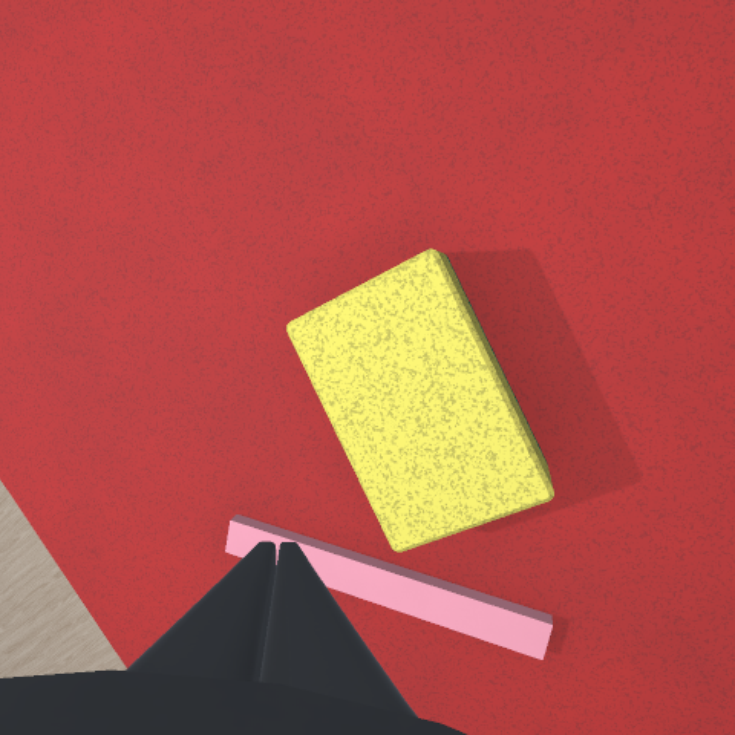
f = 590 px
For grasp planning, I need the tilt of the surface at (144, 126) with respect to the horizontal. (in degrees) 0
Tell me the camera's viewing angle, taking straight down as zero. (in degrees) 15
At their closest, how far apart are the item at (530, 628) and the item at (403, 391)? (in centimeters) 3
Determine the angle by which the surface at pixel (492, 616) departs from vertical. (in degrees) 90
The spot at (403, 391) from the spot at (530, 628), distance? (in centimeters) 13
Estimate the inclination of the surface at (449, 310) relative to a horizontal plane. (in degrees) 1
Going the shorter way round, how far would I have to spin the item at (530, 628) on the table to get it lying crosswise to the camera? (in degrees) 11
